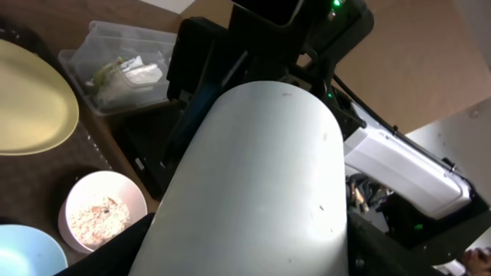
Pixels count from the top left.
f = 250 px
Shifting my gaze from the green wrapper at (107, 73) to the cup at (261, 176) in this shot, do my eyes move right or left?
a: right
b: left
a
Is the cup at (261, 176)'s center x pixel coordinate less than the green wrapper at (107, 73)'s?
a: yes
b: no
b
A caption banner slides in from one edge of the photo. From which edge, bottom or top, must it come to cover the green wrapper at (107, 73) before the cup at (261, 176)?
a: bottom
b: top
b
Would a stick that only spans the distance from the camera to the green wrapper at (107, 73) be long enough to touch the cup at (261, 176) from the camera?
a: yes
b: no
a
